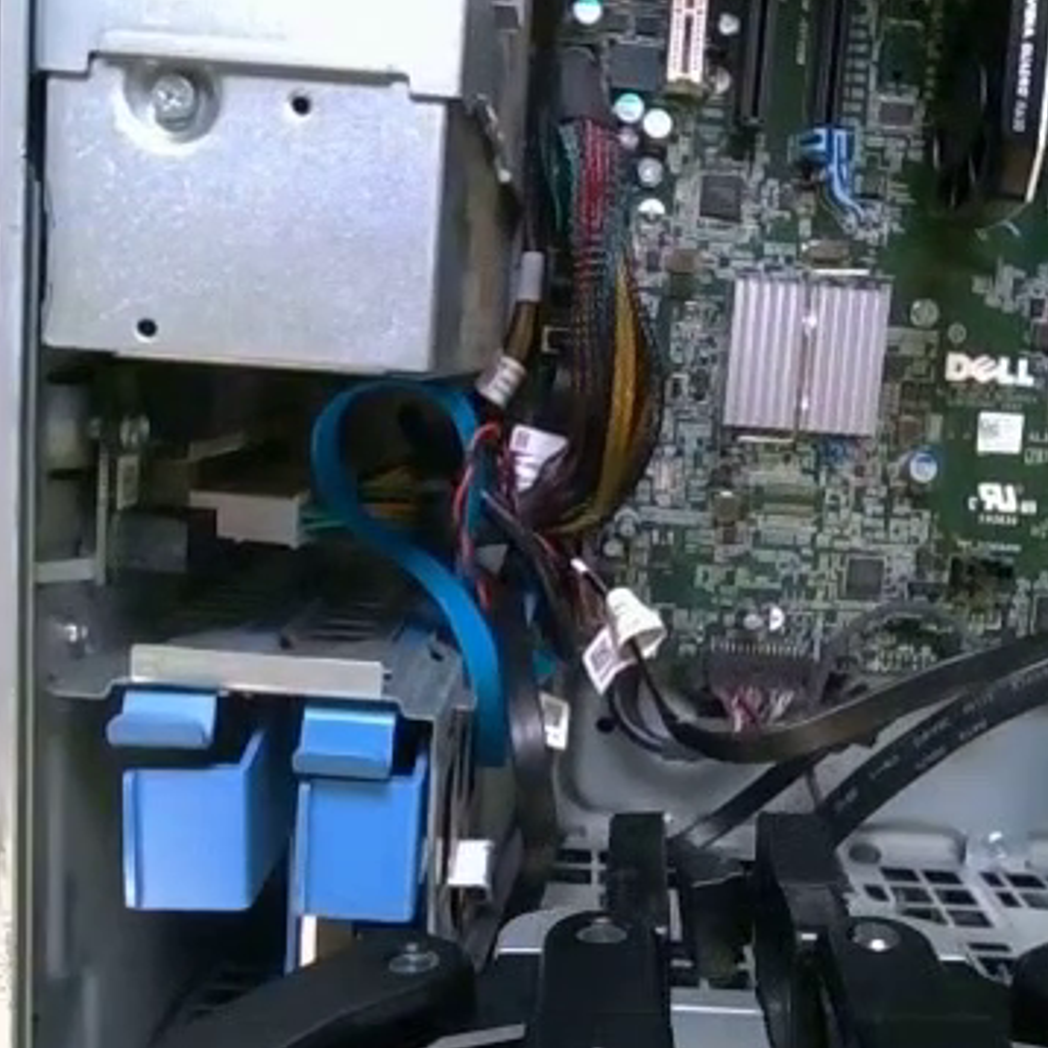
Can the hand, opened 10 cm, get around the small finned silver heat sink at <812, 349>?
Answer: Yes
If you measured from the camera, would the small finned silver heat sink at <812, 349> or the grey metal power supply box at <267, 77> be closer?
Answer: The grey metal power supply box, it seems.
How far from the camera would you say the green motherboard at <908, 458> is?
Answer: It's about 33.1 cm away.
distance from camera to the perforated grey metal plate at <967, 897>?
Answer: 33.8 cm, roughly.
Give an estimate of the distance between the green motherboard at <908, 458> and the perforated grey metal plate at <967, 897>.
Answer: approx 13.0 cm
